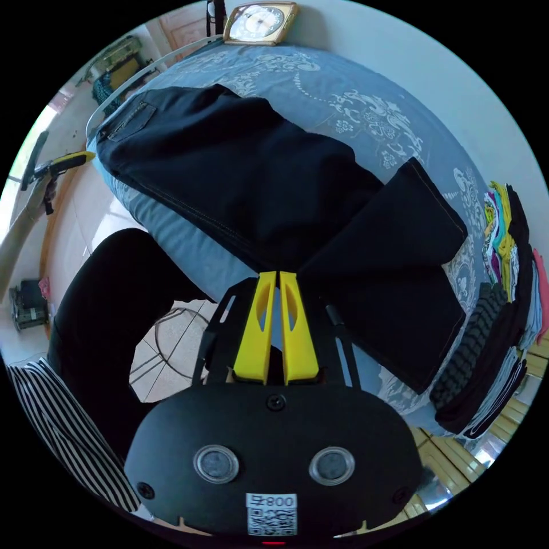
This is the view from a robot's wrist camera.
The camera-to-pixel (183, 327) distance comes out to 1003 millimetres.
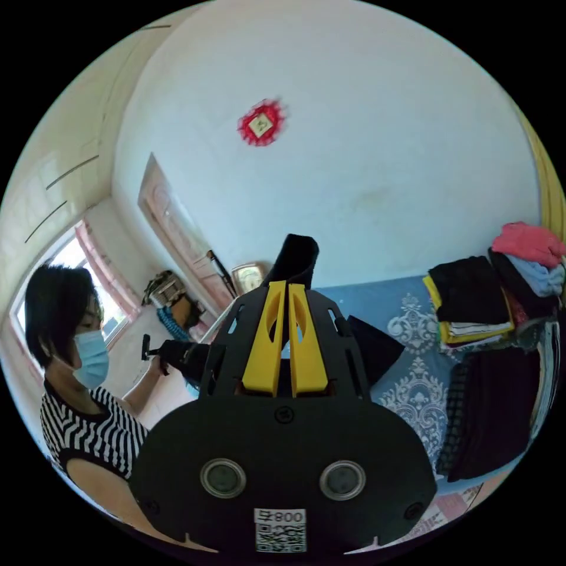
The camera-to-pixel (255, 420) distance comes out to 43 millimetres.
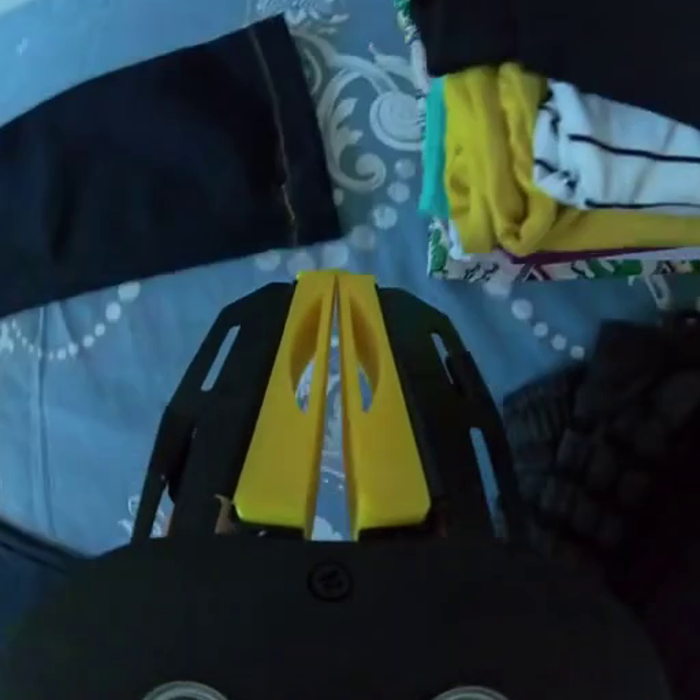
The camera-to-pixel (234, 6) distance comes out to 290 millimetres.
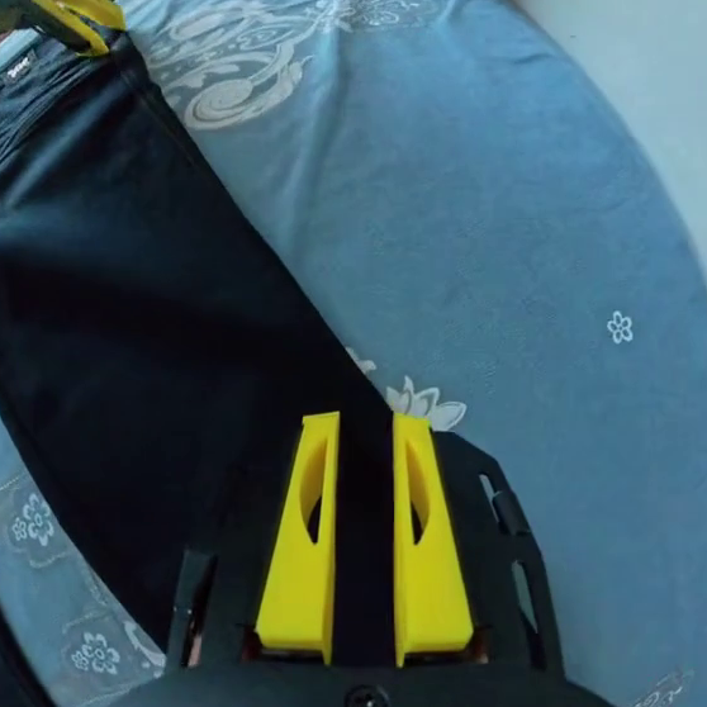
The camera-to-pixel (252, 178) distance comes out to 262 millimetres.
